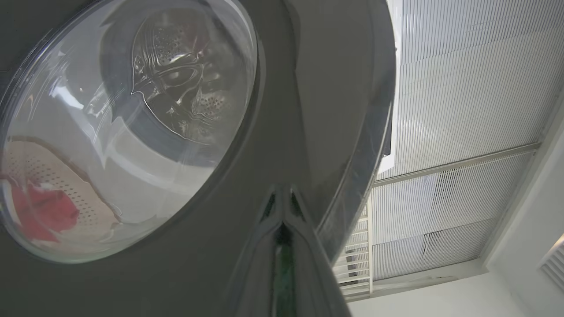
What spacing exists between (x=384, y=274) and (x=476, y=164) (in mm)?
1428

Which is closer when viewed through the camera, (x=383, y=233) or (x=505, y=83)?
(x=505, y=83)

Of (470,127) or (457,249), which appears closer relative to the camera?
(470,127)

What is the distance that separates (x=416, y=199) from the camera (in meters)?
1.673

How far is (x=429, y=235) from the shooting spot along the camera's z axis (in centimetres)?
190.8

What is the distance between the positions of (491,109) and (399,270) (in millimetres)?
1723

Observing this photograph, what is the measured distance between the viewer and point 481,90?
4.045ft

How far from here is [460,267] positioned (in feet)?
6.932

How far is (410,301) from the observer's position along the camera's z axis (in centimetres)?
201.8

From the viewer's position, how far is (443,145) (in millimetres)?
1427

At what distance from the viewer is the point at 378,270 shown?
7.107 ft

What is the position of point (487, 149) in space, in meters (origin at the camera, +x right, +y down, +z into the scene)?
(1.428, -0.027, 1.449)

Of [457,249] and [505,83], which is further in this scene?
[457,249]

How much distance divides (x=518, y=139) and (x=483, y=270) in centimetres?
143.8

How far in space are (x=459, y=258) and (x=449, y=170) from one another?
1238 mm

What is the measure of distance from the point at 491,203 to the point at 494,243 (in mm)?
525

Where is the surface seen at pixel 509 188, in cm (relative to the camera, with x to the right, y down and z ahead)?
(181.9, 28.5, 164.3)

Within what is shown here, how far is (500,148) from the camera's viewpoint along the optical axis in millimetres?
1451

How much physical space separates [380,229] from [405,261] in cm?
62.8

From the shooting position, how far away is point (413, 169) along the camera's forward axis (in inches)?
60.18

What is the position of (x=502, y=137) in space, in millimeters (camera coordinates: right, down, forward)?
(1503, -105, 1405)
